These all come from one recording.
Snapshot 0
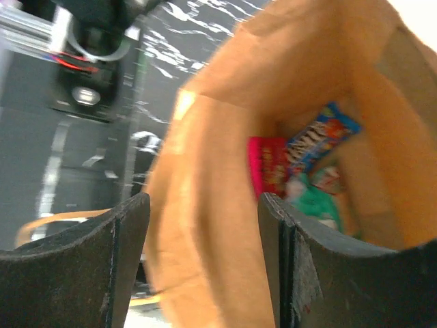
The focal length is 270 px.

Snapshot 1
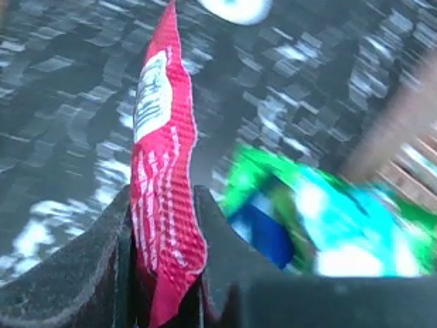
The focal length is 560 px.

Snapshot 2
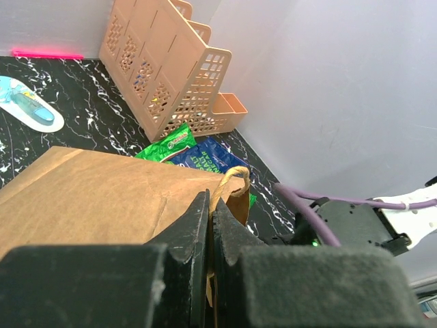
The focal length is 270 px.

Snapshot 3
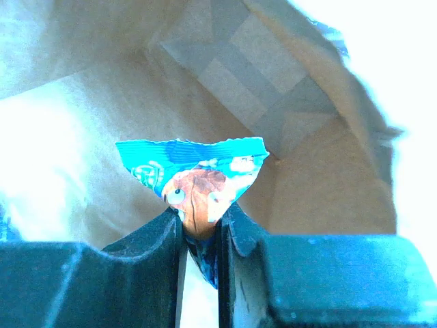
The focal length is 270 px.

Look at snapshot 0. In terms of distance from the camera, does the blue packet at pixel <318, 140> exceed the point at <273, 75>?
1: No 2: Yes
2
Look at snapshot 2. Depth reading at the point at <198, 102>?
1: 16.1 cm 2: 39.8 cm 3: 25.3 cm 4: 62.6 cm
4
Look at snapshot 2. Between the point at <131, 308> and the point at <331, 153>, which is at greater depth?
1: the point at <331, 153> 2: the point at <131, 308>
1
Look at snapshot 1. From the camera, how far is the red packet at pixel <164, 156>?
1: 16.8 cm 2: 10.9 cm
2
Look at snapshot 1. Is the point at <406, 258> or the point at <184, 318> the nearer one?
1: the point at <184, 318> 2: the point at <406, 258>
1
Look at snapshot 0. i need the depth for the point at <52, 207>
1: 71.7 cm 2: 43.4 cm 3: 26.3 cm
3
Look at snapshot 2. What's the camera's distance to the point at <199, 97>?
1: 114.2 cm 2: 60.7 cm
2
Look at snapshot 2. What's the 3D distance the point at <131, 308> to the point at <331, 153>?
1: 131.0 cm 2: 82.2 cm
2
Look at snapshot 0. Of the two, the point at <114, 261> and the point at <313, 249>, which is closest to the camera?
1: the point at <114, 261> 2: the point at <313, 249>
2
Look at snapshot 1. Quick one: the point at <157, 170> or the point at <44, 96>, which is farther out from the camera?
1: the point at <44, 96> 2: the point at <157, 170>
1
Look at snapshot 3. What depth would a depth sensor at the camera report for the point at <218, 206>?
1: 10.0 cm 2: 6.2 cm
1
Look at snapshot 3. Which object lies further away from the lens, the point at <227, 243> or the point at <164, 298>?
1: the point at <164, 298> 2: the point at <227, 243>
2
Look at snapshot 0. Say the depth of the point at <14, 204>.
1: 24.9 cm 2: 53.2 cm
1
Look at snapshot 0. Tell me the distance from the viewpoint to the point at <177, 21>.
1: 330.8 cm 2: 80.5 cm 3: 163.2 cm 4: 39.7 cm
4
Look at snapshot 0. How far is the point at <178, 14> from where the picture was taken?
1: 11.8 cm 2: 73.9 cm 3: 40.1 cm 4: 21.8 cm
3
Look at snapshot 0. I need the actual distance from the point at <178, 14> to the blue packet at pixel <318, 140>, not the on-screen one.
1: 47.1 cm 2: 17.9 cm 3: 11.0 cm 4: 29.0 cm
4
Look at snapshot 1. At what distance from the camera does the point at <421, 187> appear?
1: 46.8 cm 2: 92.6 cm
1
